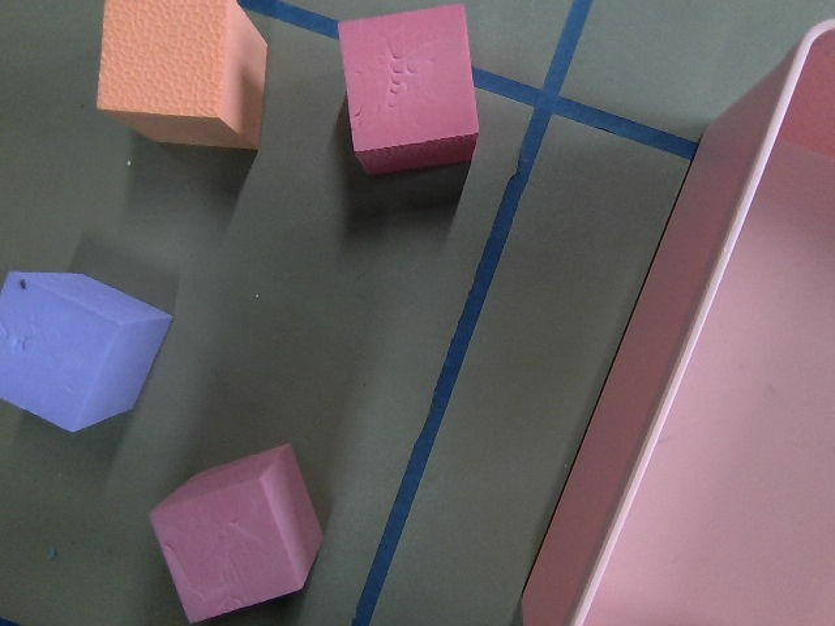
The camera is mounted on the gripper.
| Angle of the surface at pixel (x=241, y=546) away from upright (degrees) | 89° |
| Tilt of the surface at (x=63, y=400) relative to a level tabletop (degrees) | 3° |
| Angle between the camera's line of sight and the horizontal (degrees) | 87° |
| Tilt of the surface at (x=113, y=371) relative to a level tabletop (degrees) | 90° |
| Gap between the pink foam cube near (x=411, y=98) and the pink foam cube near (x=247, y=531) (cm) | 15.7 cm |
